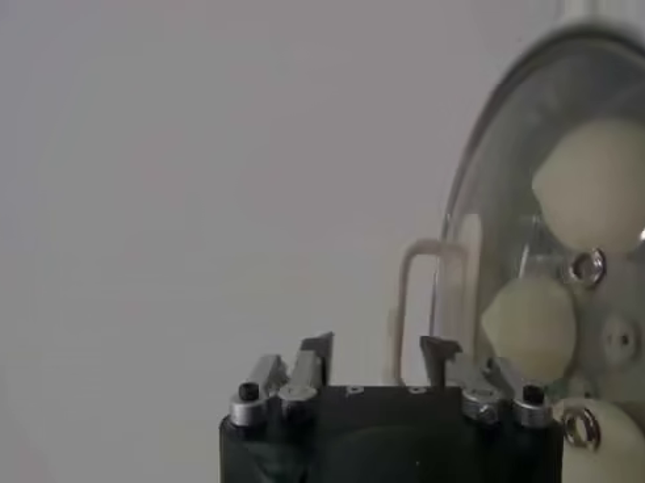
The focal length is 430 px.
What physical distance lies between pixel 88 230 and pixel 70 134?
0.374ft

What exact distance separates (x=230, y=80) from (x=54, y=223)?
26.4 centimetres

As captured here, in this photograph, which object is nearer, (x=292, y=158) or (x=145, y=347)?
(x=145, y=347)

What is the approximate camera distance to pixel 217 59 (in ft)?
1.820

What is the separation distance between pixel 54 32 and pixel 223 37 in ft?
0.632

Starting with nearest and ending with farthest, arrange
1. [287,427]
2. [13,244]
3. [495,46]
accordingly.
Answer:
[287,427] < [13,244] < [495,46]

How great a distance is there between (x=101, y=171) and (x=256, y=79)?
0.710ft

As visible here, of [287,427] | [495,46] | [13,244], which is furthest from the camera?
[495,46]

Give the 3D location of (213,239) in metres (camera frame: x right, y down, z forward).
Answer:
(-0.128, -0.002, 0.525)

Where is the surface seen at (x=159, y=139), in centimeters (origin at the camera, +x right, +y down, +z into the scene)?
(-19.3, -12.1, 53.1)

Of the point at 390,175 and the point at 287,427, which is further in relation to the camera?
the point at 390,175

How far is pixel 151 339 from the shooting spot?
506mm

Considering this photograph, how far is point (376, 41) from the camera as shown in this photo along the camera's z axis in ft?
1.935

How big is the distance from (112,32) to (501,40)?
523 mm

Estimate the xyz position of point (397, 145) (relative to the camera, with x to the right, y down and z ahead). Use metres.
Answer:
(0.101, -0.129, 0.572)

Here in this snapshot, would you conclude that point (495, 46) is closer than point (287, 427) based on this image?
No

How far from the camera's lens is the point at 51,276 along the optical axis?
0.499m

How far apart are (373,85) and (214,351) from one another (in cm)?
39.4

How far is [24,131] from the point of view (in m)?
0.512

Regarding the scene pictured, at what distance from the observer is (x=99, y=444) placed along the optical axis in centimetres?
49.0

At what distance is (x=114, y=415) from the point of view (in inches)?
19.45

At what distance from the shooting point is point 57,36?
0.531 metres

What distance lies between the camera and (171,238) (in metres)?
0.519
